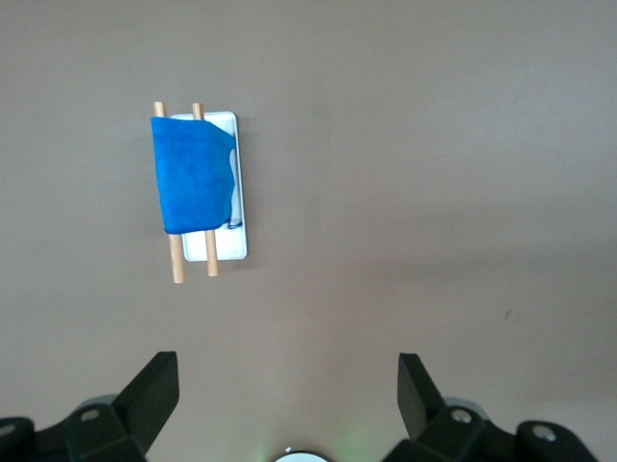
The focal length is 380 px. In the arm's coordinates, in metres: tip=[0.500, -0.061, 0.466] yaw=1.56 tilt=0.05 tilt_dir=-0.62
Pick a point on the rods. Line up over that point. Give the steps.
Rods: at (177, 265)
Going straight down, the gripper lands at: (312, 237)
Gap right in the picture ≈ -0.184 m
Gap up in the picture ≈ -0.019 m
Picture right, in the arm's axes = (cos(yaw), sin(yaw)) = (cos(1.56), sin(1.56)) = (0.011, 1.000)
Picture up, in the arm's axes = (-sin(yaw), cos(yaw)) = (-1.000, 0.011)
Move = gap right × picture right + gap up × picture up = -0.184 × (0.011, 1.000) + (-0.019) × (-1.000, 0.011) = (0.017, -0.184) m
New position = tip + move = (0.500, -0.061) + (0.017, -0.184) = (0.517, -0.245) m
Length of the move = √(0.017² + (-0.184)²) = 0.185 m
Lined up to begin with (within 0.02 m)? 0.185 ≥ 0.02, so no
